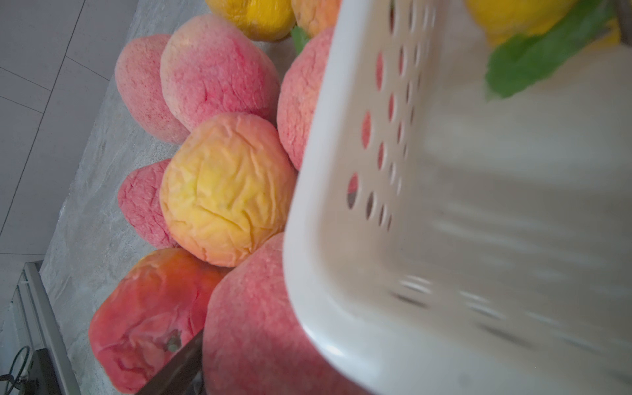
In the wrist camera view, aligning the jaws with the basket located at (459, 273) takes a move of 7 centimetres right and 2 centimetres up.
